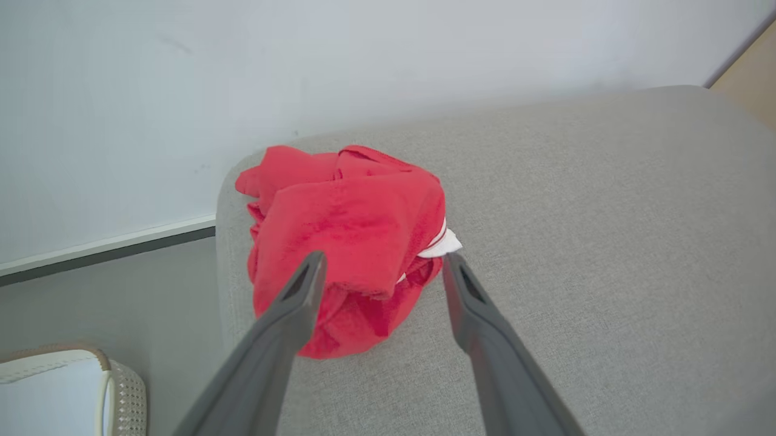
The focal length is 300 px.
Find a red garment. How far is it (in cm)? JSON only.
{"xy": [348, 203], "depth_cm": 19.5}
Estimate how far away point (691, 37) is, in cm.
61.3
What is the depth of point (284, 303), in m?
0.084
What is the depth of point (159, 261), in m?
0.674
